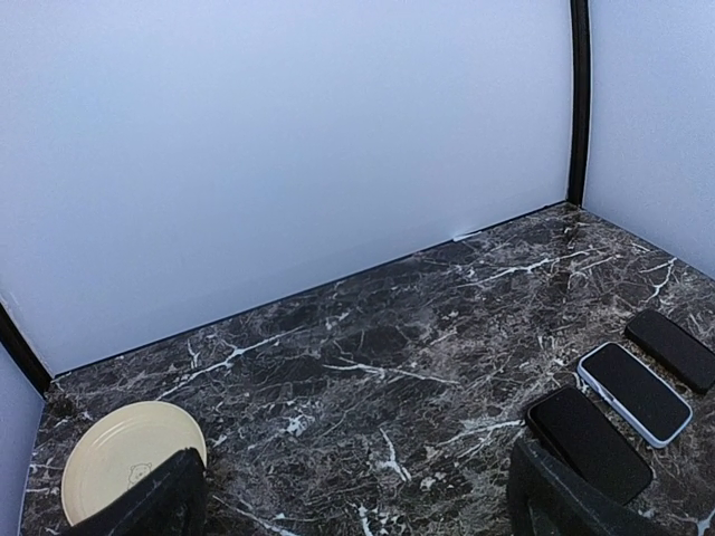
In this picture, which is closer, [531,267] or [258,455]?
[258,455]

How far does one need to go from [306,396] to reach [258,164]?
0.329 metres

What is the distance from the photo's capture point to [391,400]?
416mm

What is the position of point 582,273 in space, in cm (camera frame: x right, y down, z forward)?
(38.2, 0.5, 54.8)

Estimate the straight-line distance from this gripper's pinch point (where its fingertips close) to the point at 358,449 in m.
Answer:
0.305

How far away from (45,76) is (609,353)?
2.664 ft

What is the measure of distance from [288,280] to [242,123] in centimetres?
26.8

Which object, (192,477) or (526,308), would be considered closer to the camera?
(192,477)

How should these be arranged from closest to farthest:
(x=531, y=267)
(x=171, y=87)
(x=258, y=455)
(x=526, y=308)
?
1. (x=258, y=455)
2. (x=171, y=87)
3. (x=526, y=308)
4. (x=531, y=267)

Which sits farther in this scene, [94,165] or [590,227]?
[590,227]

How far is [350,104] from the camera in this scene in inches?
21.38

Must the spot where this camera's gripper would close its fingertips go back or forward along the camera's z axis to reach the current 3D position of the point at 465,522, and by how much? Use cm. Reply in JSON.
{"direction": "forward", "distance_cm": 18.7}

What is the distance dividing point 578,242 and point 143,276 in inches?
29.54

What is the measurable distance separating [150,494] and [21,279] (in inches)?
24.21

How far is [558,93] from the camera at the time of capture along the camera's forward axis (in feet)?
2.204

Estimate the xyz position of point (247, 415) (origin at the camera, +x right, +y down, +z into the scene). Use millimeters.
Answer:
(-120, 173, 422)

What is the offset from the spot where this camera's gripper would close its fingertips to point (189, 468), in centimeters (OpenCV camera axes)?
(-4.4, -0.2, -0.8)

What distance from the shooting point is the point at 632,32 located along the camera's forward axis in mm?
502

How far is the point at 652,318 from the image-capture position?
16.32 inches

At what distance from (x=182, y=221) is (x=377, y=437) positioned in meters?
0.399

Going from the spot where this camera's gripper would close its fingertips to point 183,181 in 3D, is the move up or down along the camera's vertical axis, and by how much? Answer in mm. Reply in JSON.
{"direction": "up", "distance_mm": 180}

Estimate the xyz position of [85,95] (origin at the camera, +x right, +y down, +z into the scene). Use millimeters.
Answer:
(-353, -234, 394)

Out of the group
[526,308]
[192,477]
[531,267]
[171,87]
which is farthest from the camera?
[531,267]

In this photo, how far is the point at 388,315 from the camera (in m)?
0.543

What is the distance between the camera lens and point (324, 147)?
559 millimetres

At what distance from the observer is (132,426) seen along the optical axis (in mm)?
404

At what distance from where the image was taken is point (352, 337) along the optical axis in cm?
51.4
